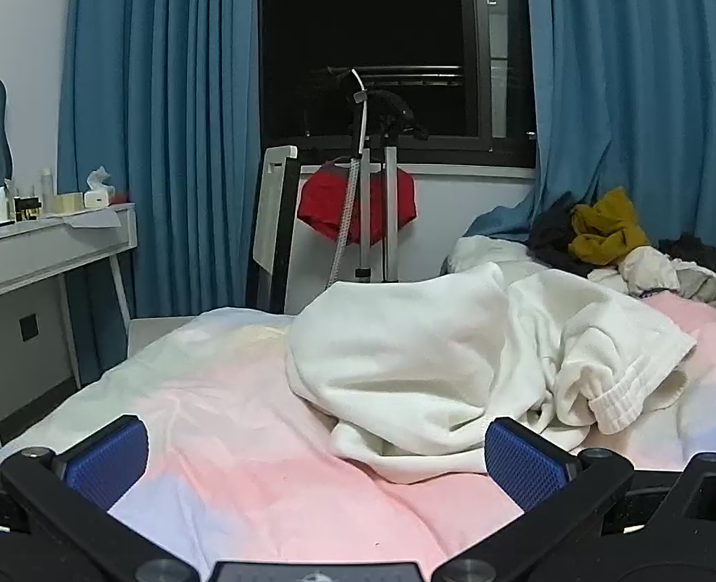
What is the true 3D distance from pixel x=96, y=286 to pixel x=193, y=205 (m)?
0.57
How far from pixel x=682, y=188 is the pastel pink-and-blue bedspread seen at x=257, y=481 (m)?
1.85
At which pixel can you see the garment steamer, and how far away, in m?
x=369, y=201, 1.78 metres
So how far away from us is the crumpled white sweatshirt seen at x=460, y=362 in this picture (m)?
0.50
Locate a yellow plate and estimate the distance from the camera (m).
not in the image
